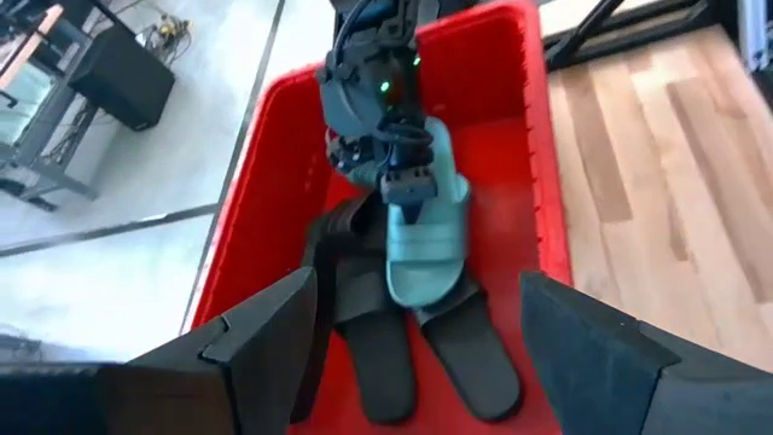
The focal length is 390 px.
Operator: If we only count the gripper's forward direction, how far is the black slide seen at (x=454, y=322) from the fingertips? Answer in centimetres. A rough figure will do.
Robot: 33
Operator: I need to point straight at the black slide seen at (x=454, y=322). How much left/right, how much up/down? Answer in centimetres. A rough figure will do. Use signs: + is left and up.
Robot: (-7, -24)
